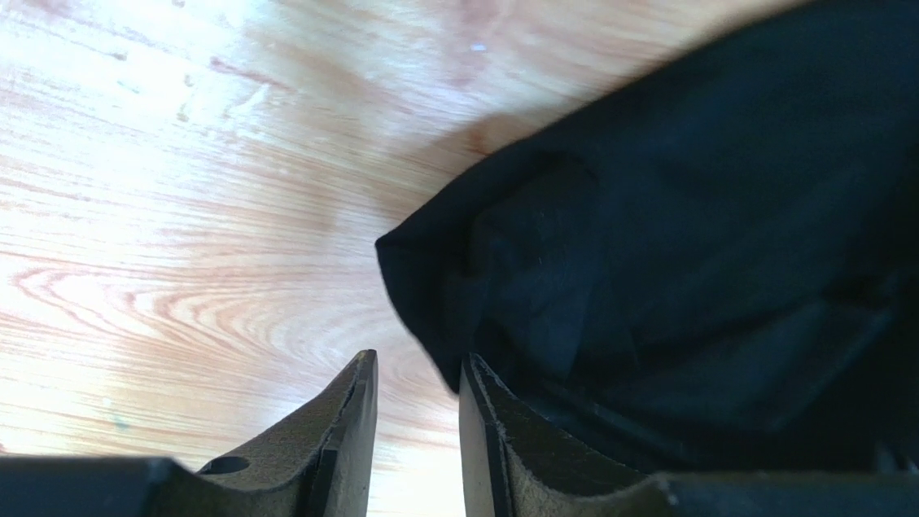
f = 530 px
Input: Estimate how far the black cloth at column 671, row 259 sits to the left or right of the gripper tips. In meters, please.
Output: 0.097 right
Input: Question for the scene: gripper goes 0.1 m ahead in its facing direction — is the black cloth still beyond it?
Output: no
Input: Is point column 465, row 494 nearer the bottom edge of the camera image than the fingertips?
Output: yes
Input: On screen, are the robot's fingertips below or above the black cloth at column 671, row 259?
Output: below
